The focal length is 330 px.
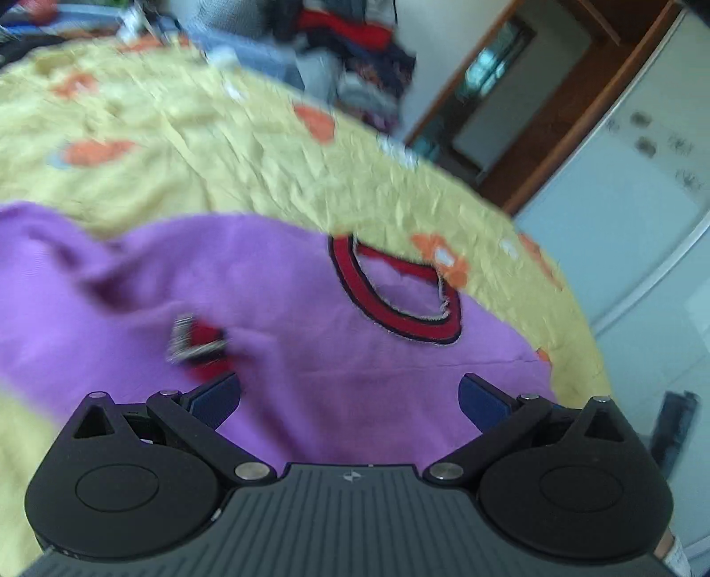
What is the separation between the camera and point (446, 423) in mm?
256

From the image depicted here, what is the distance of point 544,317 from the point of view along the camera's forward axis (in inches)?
19.87

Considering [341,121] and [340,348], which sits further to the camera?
[341,121]

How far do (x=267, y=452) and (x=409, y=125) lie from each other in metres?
2.523

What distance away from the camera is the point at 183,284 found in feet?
0.699

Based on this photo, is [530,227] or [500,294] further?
[530,227]

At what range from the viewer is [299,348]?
0.759 ft

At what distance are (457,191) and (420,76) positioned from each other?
184.4 centimetres

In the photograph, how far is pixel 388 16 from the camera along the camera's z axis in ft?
4.477

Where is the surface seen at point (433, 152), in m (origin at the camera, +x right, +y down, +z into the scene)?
(0.980, -1.743, 3.585)

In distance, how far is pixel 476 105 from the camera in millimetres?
3390

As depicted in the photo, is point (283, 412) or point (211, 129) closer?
point (283, 412)

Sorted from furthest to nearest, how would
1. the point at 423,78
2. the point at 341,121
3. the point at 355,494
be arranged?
the point at 423,78
the point at 341,121
the point at 355,494

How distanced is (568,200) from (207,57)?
55.38 inches

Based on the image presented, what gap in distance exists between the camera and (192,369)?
0.169m

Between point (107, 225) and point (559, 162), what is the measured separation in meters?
1.661

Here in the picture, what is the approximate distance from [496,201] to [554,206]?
998mm

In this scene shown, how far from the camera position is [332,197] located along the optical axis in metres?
0.391

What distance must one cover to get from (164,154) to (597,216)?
1.342 m

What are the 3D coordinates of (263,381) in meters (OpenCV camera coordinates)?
(-0.053, 0.050, 0.191)

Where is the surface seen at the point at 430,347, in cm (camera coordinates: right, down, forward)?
(7.4, 4.5, 30.3)

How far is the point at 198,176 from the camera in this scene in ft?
0.934

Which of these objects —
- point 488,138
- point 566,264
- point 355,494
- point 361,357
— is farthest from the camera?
point 488,138
